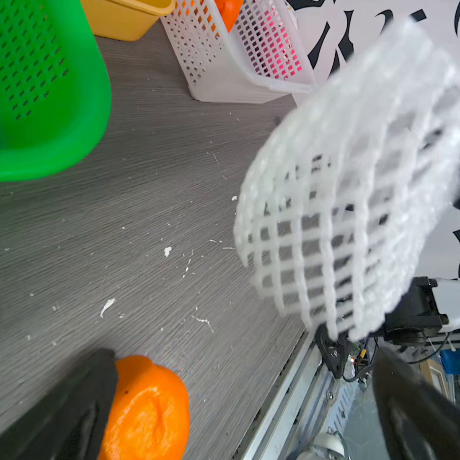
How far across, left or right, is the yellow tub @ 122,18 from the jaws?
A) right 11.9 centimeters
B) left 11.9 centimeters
B)
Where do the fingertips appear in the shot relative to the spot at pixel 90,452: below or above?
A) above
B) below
A)
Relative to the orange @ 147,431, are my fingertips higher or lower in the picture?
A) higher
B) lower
A)
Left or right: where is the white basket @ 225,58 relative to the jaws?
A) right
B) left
B)
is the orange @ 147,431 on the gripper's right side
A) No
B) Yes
A)
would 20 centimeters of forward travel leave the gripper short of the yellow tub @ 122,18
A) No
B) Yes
B)
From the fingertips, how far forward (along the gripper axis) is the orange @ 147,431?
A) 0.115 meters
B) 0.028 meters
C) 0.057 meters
B)
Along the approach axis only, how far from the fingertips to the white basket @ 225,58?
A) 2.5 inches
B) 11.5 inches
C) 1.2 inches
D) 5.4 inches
B)
